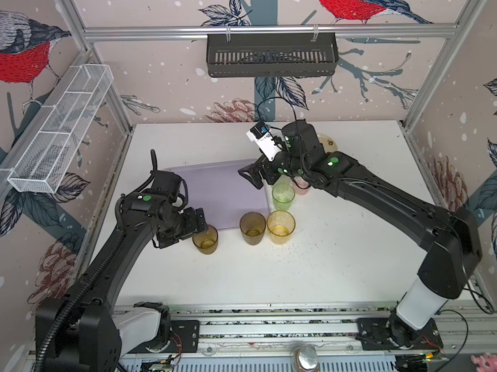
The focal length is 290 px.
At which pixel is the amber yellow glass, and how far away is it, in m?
(280, 224), 0.929 m
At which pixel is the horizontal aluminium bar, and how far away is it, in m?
(207, 32), 0.926 m
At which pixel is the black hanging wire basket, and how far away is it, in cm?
(270, 56), 105.9 cm
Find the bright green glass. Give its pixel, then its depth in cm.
(282, 195), 98.9 cm
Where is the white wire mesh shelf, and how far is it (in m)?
(59, 127), 0.797 m
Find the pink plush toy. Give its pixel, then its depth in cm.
(488, 364), 68.3 cm
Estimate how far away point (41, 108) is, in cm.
77.4
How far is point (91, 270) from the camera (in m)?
0.45
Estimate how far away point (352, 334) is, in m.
0.76
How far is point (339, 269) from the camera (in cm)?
85.7
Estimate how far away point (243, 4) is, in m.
0.91
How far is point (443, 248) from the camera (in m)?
0.43
